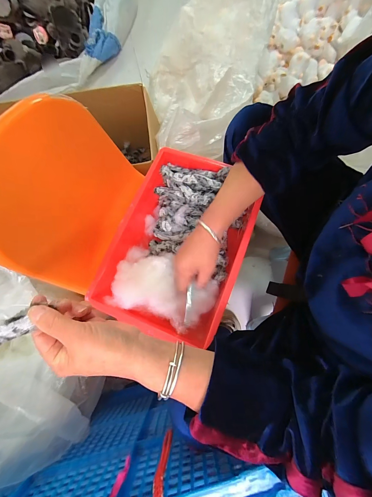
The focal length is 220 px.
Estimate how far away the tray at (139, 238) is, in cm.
46.2
